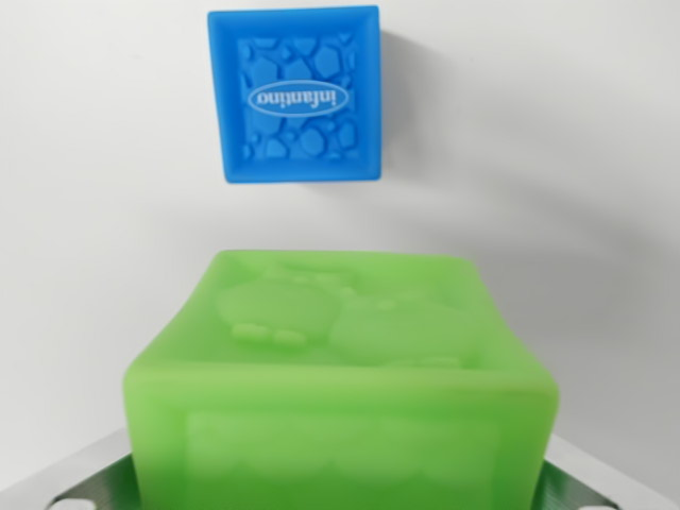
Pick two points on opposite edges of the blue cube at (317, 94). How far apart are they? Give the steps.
Actual span ≈ 5.4 cm
Endpoints: (215, 98), (380, 92)
Span in pixels = sqrt((380 - 215)^2 + (98 - 92)^2) = 165 px
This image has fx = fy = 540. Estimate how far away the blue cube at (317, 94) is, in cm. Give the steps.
Distance = focal length * actual span / span in pixels = 540 * 5.4 / 165 = 17.7 cm
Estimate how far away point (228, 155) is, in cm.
18.2
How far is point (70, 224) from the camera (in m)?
0.24
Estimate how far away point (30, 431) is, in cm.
26.8
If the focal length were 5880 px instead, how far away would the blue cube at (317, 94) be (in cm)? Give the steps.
Distance = focal length * actual span / span in pixels = 5880 * 5.4 / 165 = 192.4 cm
